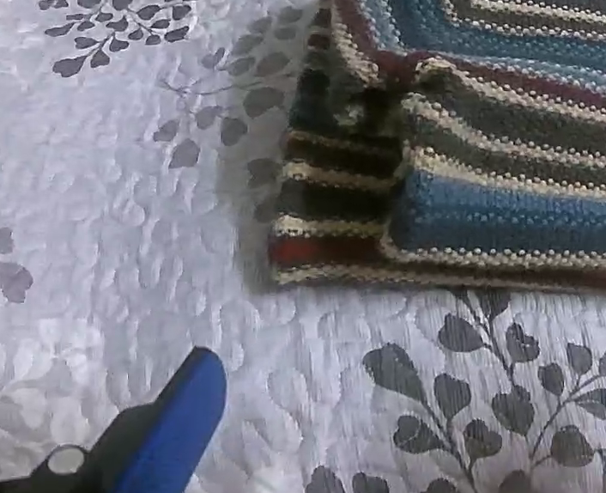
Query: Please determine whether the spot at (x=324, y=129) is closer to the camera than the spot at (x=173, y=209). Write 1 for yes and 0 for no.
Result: 1
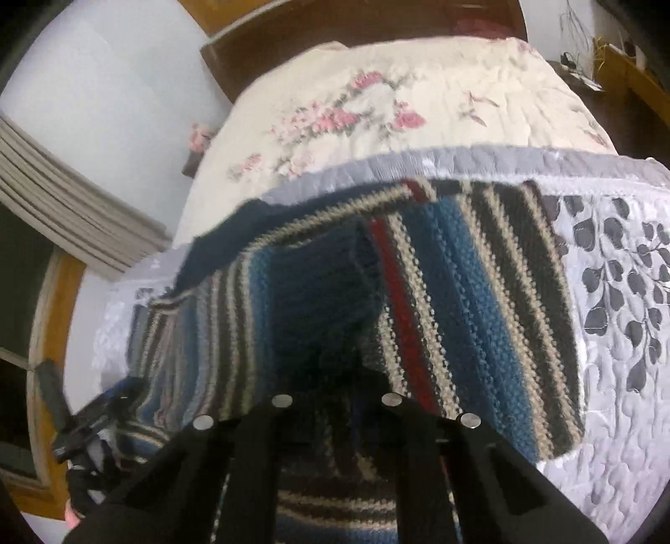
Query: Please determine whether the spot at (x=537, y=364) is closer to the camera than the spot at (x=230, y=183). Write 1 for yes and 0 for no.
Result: 1
